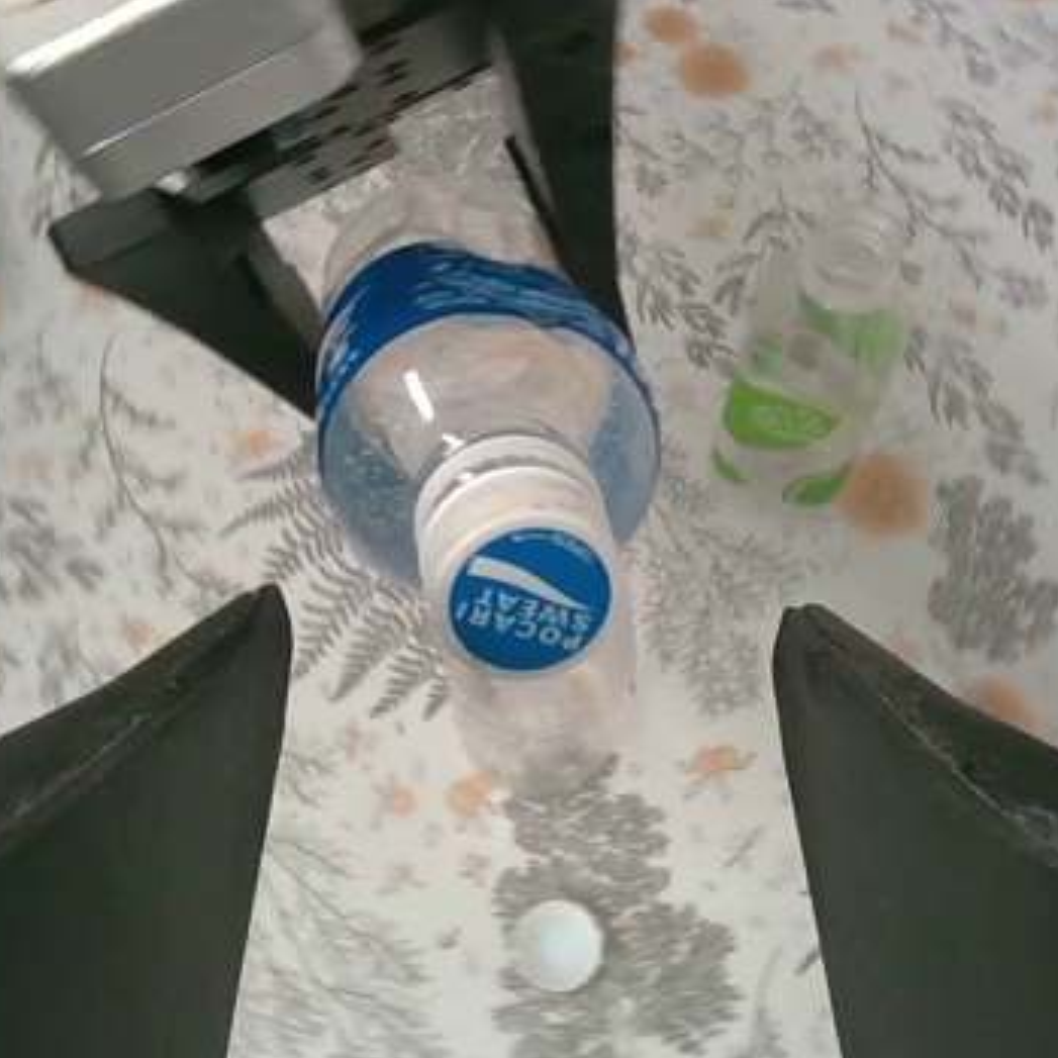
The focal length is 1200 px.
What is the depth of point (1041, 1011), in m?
0.07
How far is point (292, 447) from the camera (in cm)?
53.2
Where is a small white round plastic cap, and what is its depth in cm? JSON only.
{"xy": [556, 941], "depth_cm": 42.7}
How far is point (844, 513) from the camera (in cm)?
52.2
